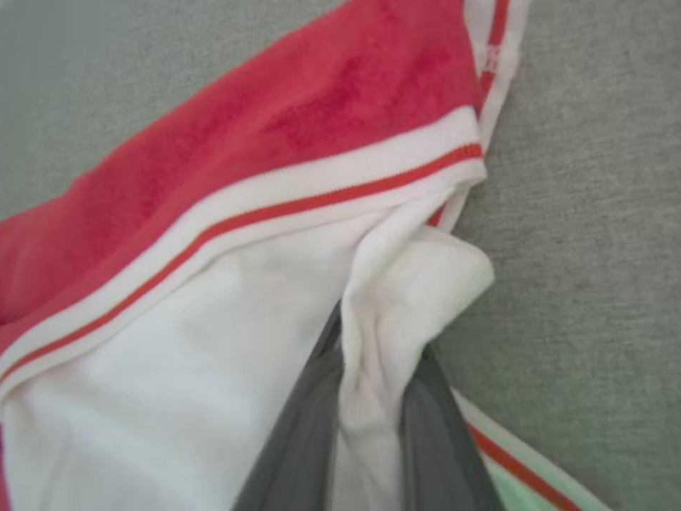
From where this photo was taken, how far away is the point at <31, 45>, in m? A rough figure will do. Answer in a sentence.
The distance from the camera to the point at <31, 45> is 0.22 m.
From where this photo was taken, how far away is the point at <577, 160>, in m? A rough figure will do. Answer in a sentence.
The distance from the camera to the point at <577, 160> is 0.08 m.
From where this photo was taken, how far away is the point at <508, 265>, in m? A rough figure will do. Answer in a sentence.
The distance from the camera to the point at <508, 265> is 0.09 m.
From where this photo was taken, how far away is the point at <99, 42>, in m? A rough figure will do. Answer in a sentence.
The distance from the camera to the point at <99, 42> is 0.19 m.
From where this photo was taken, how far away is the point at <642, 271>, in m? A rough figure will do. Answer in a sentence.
The distance from the camera to the point at <642, 271> is 0.07 m.
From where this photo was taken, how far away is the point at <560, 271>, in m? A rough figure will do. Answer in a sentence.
The distance from the camera to the point at <560, 271> is 0.08 m.
